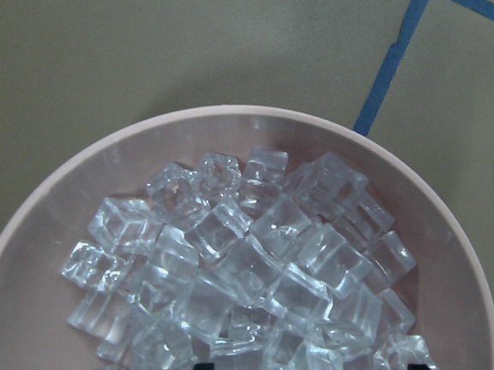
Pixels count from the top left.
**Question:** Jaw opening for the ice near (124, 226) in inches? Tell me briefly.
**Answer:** In reality, the ice near (124, 226) is 1.3 in wide.

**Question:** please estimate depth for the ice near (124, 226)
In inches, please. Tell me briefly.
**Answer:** In this image, the depth of the ice near (124, 226) is roughly 7.5 in.

